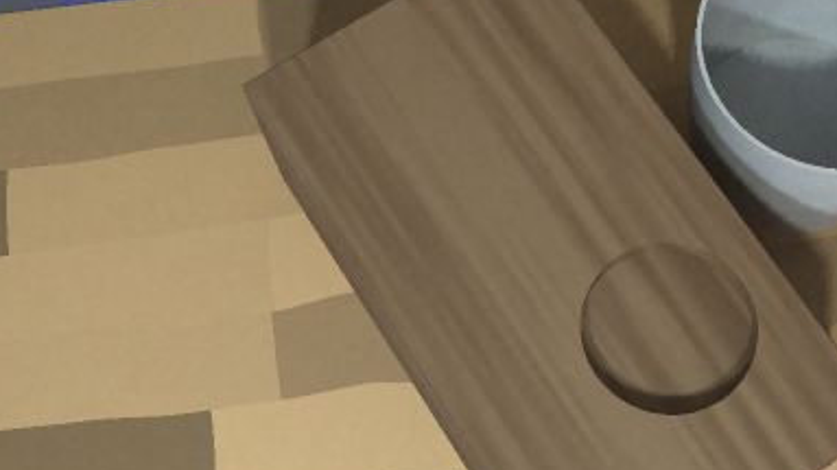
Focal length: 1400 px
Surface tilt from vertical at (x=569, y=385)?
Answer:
90 degrees
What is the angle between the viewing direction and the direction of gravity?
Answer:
19 degrees
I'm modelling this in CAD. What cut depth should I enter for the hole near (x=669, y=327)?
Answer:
0.7 cm
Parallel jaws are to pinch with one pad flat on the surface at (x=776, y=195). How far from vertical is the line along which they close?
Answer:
85 degrees
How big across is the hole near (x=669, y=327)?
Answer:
4.1 cm
